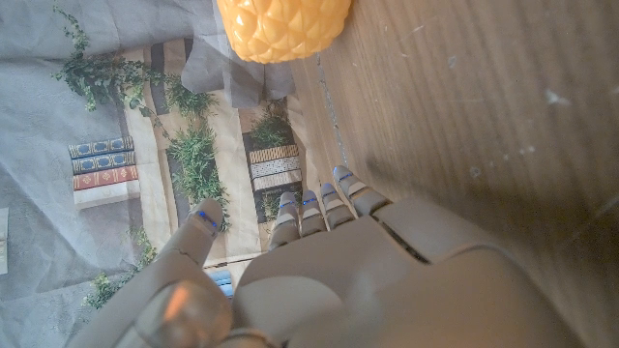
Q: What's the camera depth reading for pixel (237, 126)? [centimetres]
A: 54.3
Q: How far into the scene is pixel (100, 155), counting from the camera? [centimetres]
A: 51.6
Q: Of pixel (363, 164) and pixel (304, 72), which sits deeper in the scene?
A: pixel (304, 72)
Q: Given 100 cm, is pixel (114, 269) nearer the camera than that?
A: Yep.
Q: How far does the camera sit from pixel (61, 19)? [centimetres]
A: 54.0
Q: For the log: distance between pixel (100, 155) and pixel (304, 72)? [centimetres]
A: 51.5
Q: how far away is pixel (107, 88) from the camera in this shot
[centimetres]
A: 51.4
